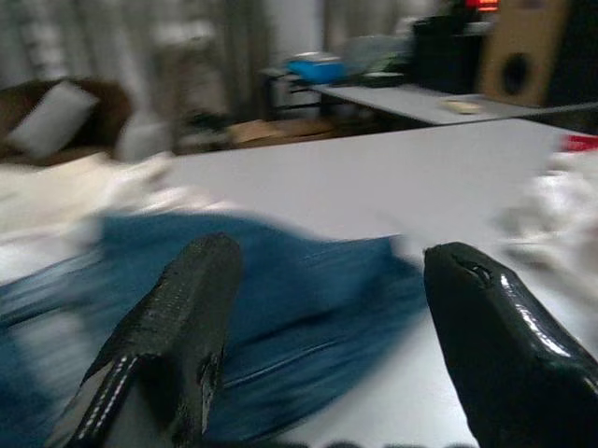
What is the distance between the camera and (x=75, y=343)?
19.1cm

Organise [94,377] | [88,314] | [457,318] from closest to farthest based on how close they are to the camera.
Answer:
[94,377] < [457,318] < [88,314]

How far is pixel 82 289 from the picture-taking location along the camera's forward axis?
20.7 cm

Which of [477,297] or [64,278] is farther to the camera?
[64,278]

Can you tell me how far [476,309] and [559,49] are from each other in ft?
3.756

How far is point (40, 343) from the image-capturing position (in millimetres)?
189

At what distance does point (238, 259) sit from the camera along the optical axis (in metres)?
0.103

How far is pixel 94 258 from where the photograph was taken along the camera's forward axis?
0.718 feet

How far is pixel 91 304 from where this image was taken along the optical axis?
202 mm

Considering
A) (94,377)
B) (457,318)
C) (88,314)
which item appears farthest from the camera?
(88,314)

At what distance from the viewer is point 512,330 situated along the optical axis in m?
0.064

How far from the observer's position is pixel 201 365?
0.230 ft

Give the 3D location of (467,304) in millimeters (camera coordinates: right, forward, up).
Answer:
(34, 77, -16)

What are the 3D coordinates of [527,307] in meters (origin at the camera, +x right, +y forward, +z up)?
(0.040, 0.066, -0.014)

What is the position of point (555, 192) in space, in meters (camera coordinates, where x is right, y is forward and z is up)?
(0.253, 0.373, 0.032)

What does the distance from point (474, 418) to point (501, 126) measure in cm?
86.1

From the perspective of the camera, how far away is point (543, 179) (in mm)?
395

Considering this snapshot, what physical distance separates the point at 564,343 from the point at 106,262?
22.0cm

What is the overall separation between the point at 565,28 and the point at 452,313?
114.0 cm

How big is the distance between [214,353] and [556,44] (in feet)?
3.822

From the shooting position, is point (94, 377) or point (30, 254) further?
point (30, 254)

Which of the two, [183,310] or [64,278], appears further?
[64,278]

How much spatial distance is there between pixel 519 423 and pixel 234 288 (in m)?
0.065
